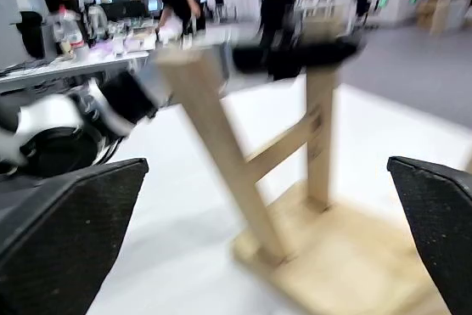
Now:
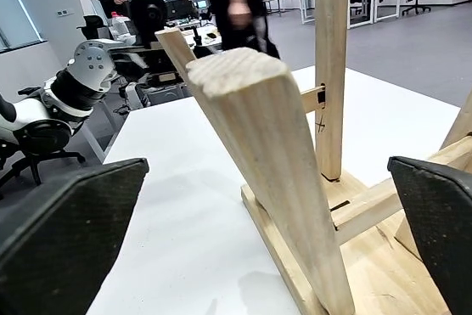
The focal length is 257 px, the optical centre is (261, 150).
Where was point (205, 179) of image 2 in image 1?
[212, 206]
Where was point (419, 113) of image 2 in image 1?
[415, 130]
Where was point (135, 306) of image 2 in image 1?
out of view
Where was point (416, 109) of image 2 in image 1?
[410, 125]
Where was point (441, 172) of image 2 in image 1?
on the gripper
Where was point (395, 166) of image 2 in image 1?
on the gripper
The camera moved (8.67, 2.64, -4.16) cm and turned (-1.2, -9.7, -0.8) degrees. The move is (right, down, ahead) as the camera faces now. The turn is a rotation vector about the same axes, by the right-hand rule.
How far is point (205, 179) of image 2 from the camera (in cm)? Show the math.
Same point in image 1: (212, 206)
Lens distortion: small
Corrected for the turn = (212, 206) rotated by (1.2, 9.7, 0.8) degrees = (255, 199)
Parallax in x = 255 − 205 = 50 px
Pixels from centre = 255 − 261 = -6 px
Depth = (focal length × move right − pixels from centre × move ahead) / parallax = (257 × 8.67 − (-6) × (-4.16)) / 50 = (2228.19 − 24.96) / 50 = 2203.23 / 50 = 44.1 cm
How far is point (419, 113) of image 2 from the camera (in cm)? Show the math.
Same point in image 1: (415, 130)
Lens distortion: small
Corrected for the turn = (415, 130) rotated by (1.2, 9.7, 0.8) degrees = (482, 124)
Parallax in x = 482 − 419 = 63 px
Pixels from centre = 482 − 261 = 221 px
Depth = (focal length × move right − pixels from centre × move ahead) / parallax = (257 × 8.67 − 221 × (-4.16)) / 63 = (2228.19 − (-919.36)) / 63 = 3147.55 / 63 = 50.0 cm
